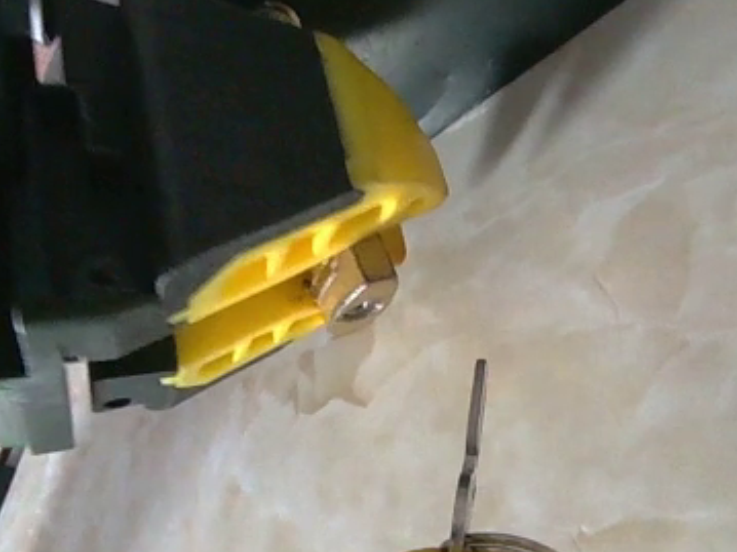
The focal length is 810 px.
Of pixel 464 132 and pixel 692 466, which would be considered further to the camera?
pixel 464 132

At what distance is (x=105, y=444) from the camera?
0.375 m

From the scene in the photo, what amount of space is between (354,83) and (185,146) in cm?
3.6

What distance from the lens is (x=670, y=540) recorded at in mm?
121

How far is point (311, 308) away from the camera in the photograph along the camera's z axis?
182 millimetres

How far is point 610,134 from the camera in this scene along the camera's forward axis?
168 millimetres

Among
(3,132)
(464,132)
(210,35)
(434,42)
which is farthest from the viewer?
(464,132)

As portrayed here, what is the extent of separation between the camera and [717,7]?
15.5cm

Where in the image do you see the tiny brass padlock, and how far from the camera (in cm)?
(352, 284), 16.3 cm

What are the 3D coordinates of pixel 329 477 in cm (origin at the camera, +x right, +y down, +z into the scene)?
(-1.0, 5.2, 20.9)

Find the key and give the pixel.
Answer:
(467,444)

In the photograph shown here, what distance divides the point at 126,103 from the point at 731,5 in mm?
114

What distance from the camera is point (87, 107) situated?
0.139m

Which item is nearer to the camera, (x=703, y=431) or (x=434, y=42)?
(x=703, y=431)

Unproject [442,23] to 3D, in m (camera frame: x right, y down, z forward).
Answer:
(0.018, -0.060, 0.191)

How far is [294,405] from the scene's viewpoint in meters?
0.239

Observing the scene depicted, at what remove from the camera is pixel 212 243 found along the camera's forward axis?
0.128m

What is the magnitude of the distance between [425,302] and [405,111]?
5.5 centimetres

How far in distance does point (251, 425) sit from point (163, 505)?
0.060m
